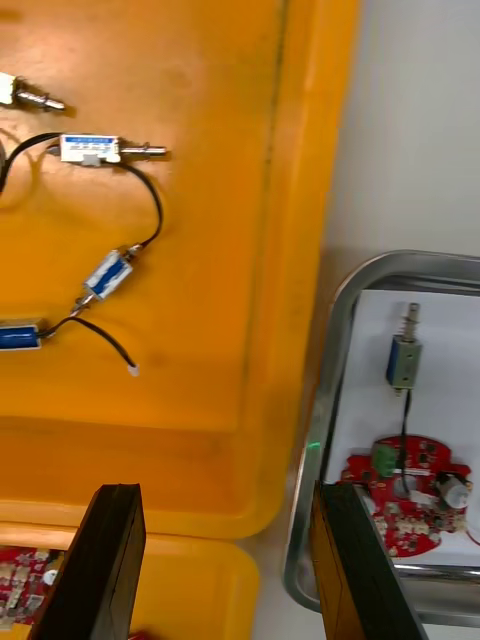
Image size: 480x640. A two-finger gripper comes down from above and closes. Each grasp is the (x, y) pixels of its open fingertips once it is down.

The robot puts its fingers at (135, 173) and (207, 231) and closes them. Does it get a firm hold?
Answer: No

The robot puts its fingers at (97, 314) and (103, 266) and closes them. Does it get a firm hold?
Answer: No

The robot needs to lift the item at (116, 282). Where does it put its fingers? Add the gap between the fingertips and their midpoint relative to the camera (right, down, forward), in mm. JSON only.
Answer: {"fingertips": [[84, 254], [133, 299]], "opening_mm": 37, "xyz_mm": [-70, -19, 228]}

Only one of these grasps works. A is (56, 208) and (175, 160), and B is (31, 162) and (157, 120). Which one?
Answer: B

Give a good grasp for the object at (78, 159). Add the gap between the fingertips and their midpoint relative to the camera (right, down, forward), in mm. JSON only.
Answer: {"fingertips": [[97, 116], [97, 187]], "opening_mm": 36, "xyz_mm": [-71, -84, 208]}

